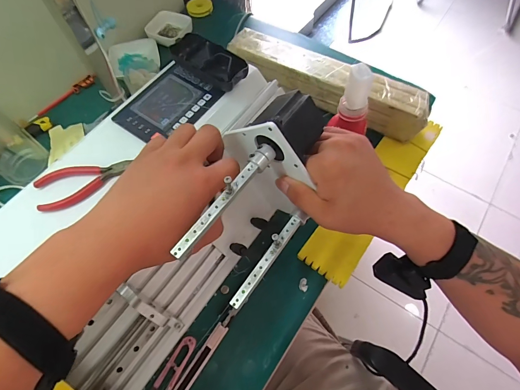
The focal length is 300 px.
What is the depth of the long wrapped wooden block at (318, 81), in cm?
53.6
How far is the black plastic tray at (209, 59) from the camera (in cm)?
40.9
